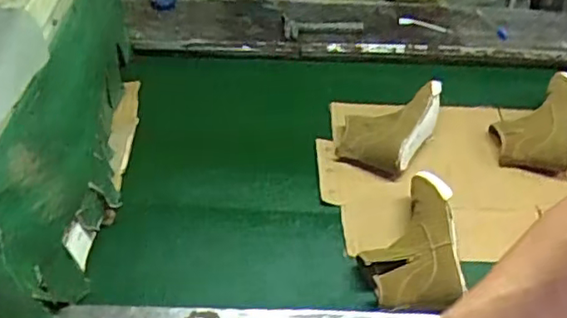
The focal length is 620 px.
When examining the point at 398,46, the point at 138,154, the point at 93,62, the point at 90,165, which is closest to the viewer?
the point at 90,165

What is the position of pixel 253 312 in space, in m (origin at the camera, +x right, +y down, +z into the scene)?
(-0.044, 0.230, 0.911)

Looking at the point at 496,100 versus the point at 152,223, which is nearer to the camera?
the point at 152,223

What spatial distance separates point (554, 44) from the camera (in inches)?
60.75

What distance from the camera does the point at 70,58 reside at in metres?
1.01

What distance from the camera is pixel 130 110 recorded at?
1404mm

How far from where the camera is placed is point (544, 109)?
4.193ft

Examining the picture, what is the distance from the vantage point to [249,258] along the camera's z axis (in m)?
1.09

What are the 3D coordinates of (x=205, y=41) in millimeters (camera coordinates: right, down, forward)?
(-185, -278, 1463)

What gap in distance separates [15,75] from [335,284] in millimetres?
631

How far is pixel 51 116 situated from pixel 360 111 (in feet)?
2.10

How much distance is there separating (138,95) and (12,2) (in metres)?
0.49

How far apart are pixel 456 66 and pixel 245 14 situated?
520 millimetres

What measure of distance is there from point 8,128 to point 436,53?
1.00 meters

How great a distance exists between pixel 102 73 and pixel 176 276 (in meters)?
0.45

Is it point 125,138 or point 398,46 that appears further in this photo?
point 398,46

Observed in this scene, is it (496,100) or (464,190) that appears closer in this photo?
(464,190)

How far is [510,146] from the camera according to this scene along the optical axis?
125.7 centimetres

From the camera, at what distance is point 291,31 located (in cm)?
144.7

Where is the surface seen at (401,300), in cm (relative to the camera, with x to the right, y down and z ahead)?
(18.4, 22.1, 96.7)

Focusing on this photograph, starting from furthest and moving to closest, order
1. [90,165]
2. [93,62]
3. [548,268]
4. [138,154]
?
1. [138,154]
2. [93,62]
3. [90,165]
4. [548,268]

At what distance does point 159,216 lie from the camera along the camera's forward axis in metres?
1.11

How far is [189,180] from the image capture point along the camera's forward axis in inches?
46.66
